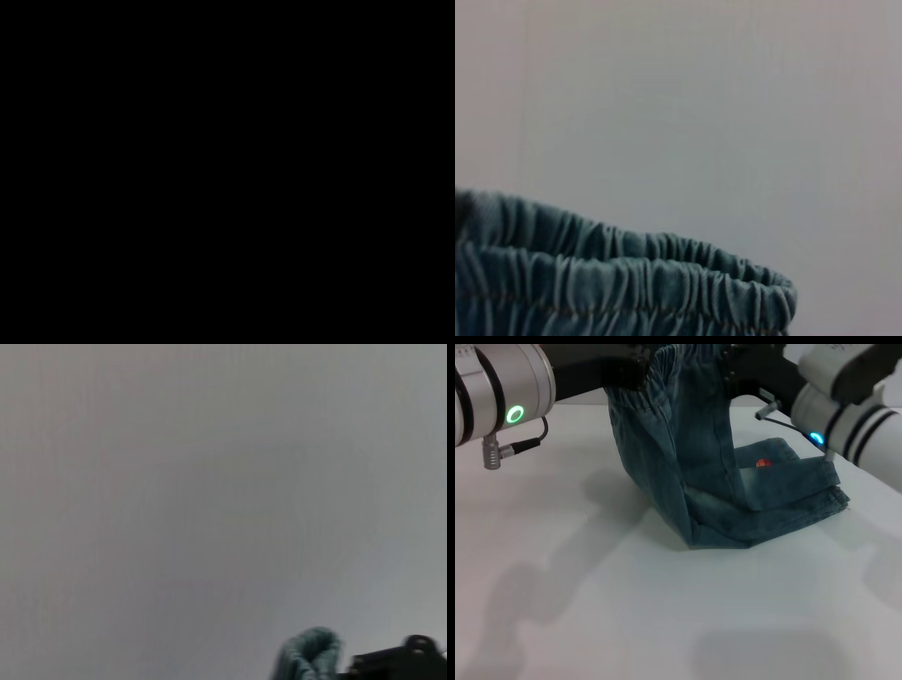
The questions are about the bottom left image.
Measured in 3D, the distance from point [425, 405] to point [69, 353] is 13.9 inches.
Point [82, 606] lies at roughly 15.3 inches from the camera.
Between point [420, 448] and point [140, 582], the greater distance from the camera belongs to point [420, 448].
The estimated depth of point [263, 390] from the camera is 16.2 inches.
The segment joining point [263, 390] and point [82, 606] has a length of 8.4 inches.
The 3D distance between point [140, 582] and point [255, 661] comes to 6.6 inches.
